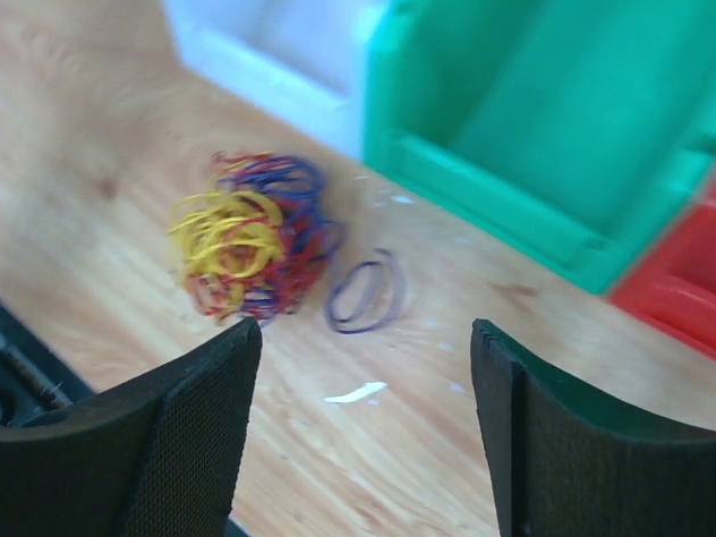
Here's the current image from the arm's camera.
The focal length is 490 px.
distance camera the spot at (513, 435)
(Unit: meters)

The depth of the spot at (513, 435) is 0.097 m.

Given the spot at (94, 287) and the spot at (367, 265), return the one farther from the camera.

In this photo, of the spot at (94, 287) and the spot at (367, 265), the more distant one is the spot at (94, 287).

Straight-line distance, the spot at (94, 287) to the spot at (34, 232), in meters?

Measured point to point, the spot at (94, 287) and the spot at (34, 232) are 0.065 m apart.

